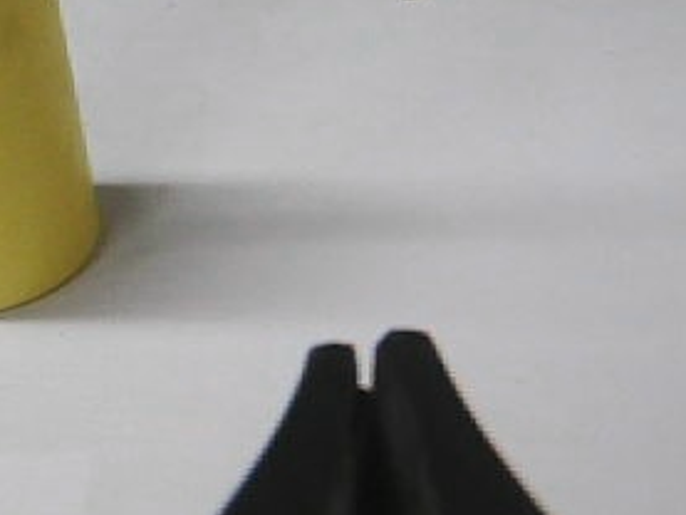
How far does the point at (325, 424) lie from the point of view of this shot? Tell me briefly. Roughly 9.8 cm.
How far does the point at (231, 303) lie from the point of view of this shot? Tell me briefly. Roughly 35.9 cm.
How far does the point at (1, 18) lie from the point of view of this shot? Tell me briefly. Roughly 30.6 cm.
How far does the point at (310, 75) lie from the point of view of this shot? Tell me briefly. Roughly 45.0 cm.
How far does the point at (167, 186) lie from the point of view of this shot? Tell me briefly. Roughly 40.2 cm.
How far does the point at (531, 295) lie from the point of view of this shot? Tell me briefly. Roughly 35.5 cm.
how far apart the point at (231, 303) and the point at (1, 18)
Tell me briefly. Around 10.5 cm, point to point.
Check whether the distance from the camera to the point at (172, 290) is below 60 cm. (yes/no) yes
